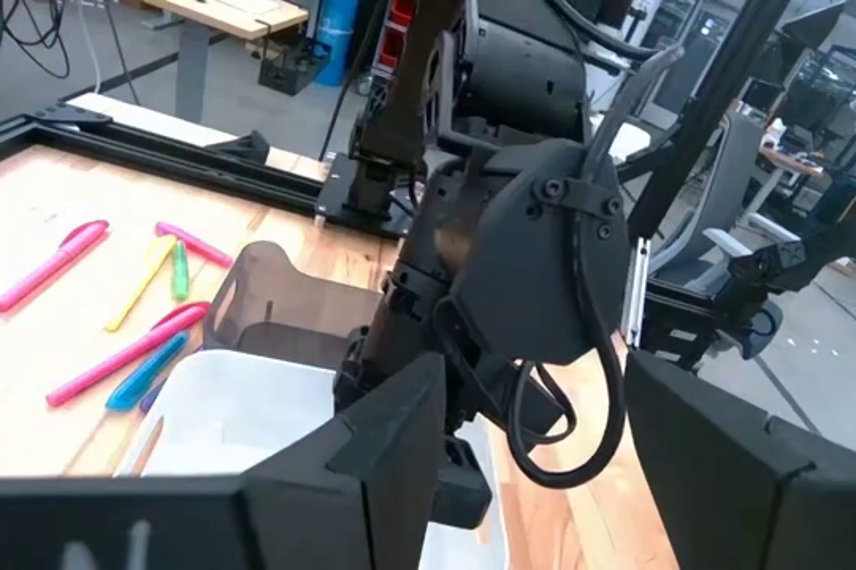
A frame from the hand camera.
How far does the TCP still need to travel forward to reach the level of the blue marker at pixel (x=133, y=387) (inches)?
roughly 8.4 inches
How far is the white tray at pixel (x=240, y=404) from the end of the gripper fingers (inches)?
roughly 11.5 inches
Along the gripper frame's vertical axis, how far is the blue marker at pixel (x=133, y=387) from where the gripper points (inches)?
down by 5.1 inches
